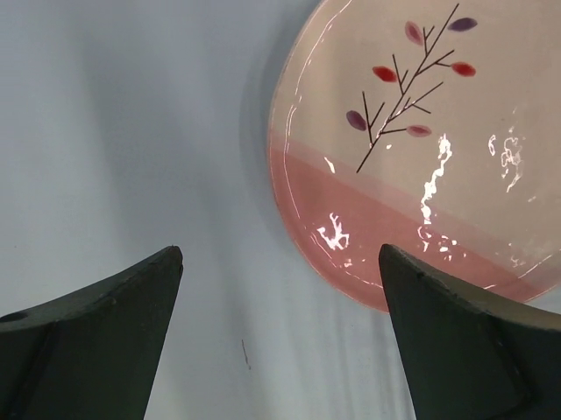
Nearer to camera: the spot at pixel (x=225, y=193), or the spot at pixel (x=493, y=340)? That's the spot at pixel (x=493, y=340).
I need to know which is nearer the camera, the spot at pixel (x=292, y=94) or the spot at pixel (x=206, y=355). The spot at pixel (x=292, y=94) is in front.
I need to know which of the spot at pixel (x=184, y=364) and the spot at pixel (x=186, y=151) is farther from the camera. The spot at pixel (x=184, y=364).
